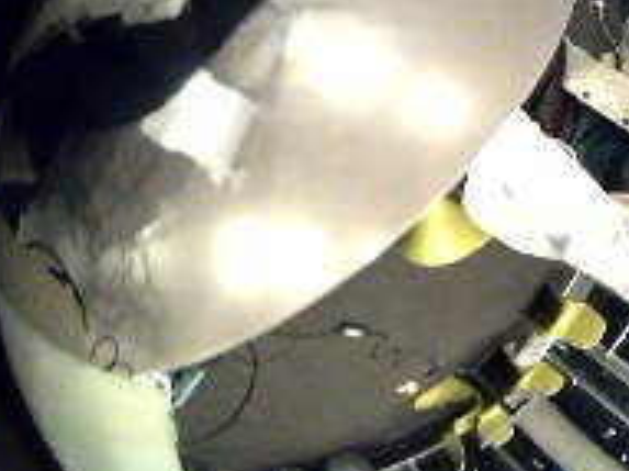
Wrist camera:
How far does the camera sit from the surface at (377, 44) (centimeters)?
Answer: 10.0 cm
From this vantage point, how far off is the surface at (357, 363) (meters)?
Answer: 1.488 m
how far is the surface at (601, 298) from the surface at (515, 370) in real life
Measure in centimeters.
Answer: 185.1 cm
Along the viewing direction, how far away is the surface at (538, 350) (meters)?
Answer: 2.179 m
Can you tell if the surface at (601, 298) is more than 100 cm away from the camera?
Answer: Yes
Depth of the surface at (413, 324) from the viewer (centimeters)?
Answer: 142.6 cm
